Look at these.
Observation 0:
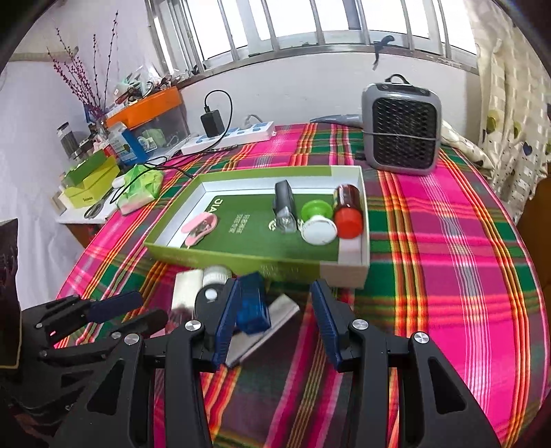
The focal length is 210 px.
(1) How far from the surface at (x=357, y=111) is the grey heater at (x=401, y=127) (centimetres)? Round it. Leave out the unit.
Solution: 41
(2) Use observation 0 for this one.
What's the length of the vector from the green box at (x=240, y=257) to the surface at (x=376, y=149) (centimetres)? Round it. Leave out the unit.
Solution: 23
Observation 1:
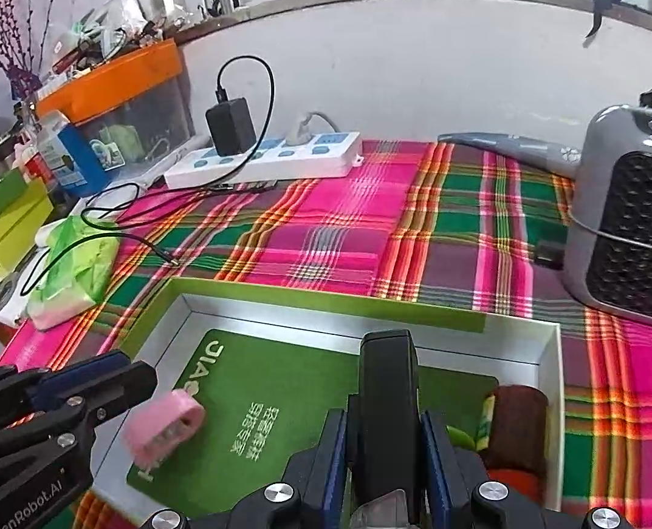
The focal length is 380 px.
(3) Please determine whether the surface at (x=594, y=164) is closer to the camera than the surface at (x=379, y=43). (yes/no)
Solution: Yes.
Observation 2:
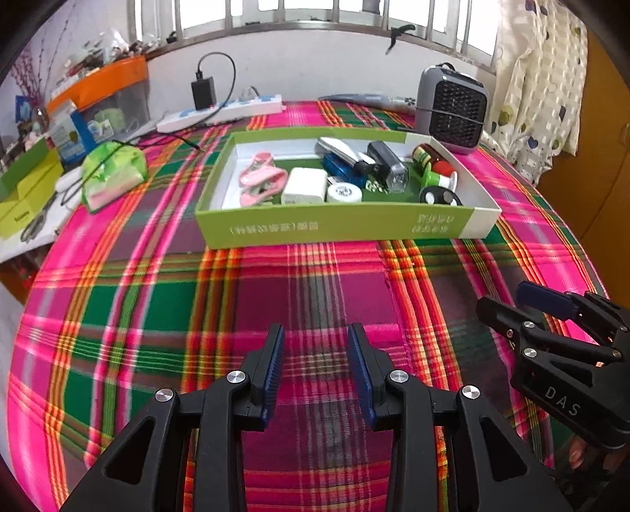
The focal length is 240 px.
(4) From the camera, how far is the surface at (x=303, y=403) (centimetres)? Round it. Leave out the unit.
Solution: 11
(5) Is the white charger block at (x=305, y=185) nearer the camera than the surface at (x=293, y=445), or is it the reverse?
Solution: surface at (x=293, y=445)
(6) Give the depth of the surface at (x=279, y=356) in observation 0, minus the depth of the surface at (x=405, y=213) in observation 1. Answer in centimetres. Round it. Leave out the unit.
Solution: -17
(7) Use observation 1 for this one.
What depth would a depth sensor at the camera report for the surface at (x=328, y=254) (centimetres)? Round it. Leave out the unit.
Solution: 28
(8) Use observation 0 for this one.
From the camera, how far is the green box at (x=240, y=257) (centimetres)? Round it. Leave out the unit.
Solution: 17
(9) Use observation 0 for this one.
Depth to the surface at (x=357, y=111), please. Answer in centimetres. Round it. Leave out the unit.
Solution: 54
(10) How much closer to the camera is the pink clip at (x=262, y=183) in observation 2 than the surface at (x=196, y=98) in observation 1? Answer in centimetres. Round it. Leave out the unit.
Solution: 46
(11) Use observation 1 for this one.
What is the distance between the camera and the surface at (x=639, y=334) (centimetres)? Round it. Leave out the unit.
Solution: 17
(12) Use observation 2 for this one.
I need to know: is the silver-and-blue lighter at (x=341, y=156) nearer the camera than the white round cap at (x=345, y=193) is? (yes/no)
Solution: No.
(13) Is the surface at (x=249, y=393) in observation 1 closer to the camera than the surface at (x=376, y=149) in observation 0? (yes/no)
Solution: Yes.
